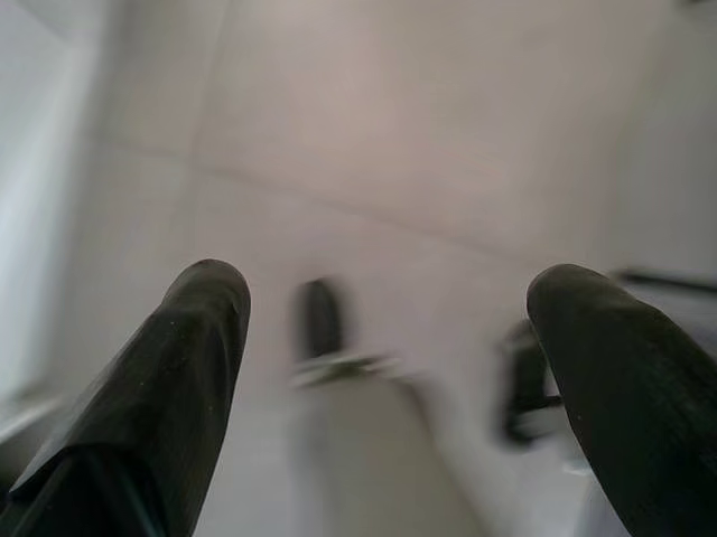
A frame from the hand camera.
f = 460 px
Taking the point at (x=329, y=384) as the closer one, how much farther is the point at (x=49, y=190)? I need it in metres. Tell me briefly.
By about 0.250 meters.
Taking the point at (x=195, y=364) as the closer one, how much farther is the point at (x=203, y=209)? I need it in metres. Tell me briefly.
By about 0.521 meters.
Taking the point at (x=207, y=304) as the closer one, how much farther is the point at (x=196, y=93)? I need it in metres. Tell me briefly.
By about 0.501 meters.
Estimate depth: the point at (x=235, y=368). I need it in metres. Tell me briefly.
Somewhere near 0.089 meters.
